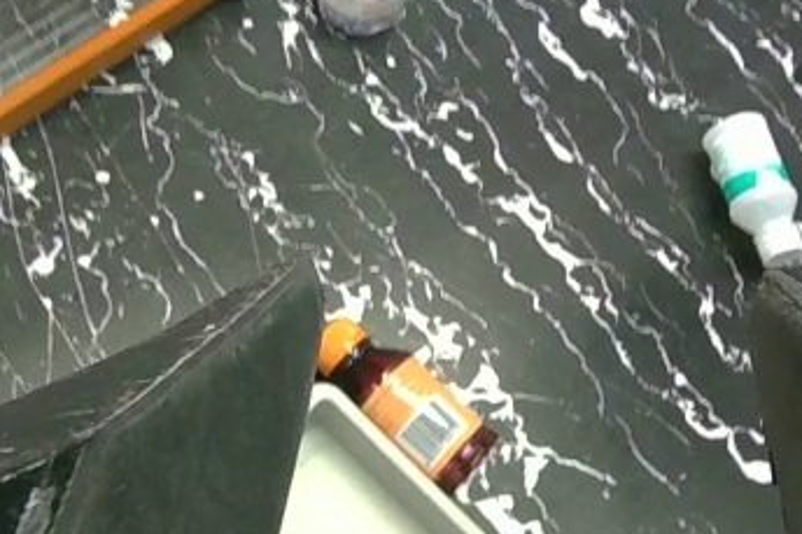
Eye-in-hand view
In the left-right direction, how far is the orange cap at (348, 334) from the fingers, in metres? left by 0.093
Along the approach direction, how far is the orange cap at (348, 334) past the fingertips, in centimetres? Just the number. 14.6
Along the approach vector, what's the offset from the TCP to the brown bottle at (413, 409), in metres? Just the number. 0.111
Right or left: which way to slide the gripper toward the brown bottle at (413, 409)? left
